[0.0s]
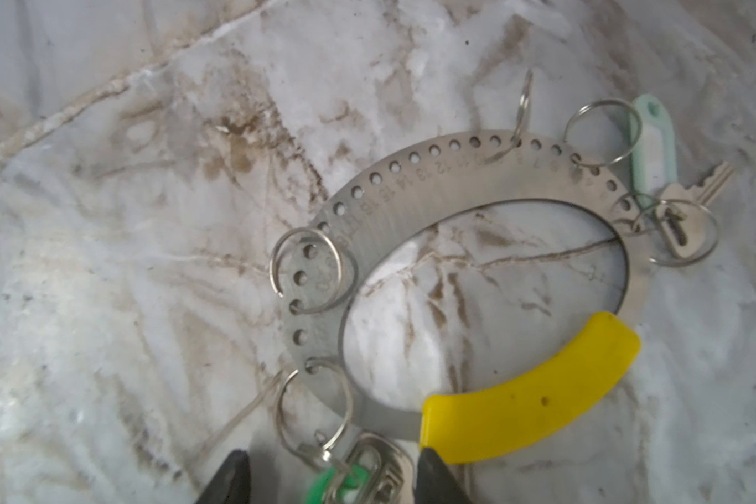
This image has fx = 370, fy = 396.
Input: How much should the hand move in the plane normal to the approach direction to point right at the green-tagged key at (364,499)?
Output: Go 0.4 inches to the right and 0.6 inches down.
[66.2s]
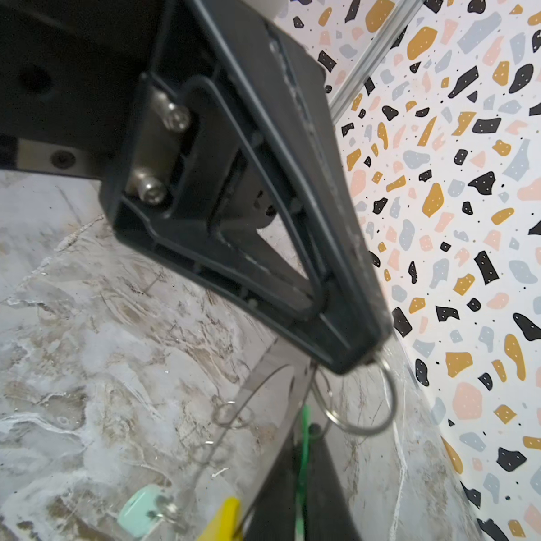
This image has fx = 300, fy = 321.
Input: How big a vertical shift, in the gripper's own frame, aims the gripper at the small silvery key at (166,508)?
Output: 8.4 inches down.
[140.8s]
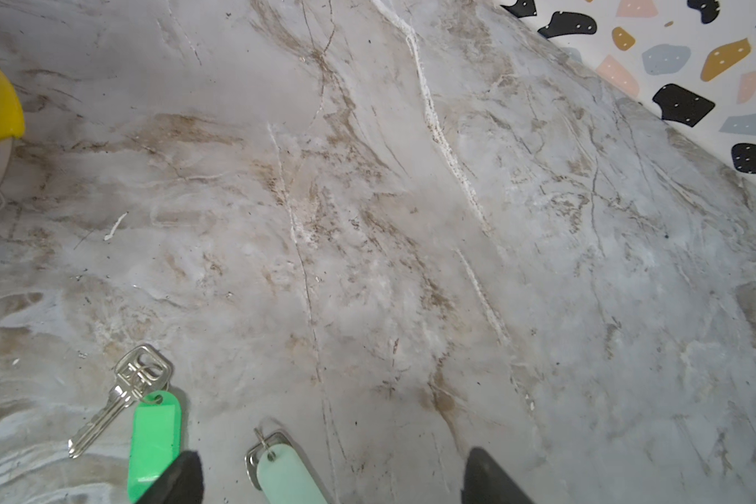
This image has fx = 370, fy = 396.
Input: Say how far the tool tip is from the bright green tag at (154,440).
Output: 4.9 inches in a straight line.
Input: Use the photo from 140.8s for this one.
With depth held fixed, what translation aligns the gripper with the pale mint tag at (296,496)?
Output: 0.7 inches to the left and 3.9 inches down.
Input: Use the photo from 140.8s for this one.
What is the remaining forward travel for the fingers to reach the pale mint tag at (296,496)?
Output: 2.2 inches or so.
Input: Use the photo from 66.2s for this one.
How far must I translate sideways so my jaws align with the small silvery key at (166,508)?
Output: Roughly 4.6 inches to the left for the small silvery key at (166,508).
